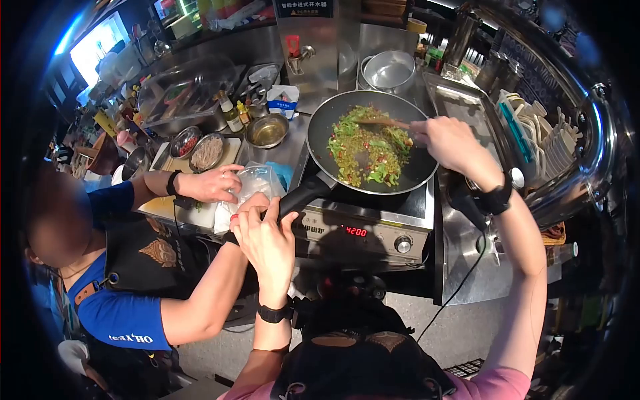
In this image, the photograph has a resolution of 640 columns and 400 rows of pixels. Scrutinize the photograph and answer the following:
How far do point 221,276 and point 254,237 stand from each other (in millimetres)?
109

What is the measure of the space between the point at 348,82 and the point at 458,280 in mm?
755

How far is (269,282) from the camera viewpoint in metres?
0.28

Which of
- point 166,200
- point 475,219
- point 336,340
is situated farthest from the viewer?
point 166,200

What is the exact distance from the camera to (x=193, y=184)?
1.304 feet

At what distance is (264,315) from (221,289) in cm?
8.5

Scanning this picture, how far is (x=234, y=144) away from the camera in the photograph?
67.2cm

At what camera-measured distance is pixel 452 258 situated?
16.72 inches

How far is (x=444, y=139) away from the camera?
0.24m

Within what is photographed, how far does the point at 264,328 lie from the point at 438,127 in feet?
1.39

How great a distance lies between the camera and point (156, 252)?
303 mm

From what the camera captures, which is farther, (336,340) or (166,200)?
(166,200)

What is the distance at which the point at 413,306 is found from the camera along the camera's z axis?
1.20 metres

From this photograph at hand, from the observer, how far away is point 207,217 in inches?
22.25

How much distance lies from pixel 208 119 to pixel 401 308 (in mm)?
1564

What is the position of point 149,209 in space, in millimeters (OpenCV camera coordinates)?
(-705, 24, 579)

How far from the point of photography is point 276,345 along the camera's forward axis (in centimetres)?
29.6

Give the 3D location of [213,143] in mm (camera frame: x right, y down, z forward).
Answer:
(-403, -211, 619)

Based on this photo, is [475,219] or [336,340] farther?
[336,340]

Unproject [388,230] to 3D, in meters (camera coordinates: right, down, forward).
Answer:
(0.142, 0.064, 0.460)

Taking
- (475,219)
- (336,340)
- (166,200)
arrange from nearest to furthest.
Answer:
1. (475,219)
2. (336,340)
3. (166,200)

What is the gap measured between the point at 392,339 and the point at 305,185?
310 mm
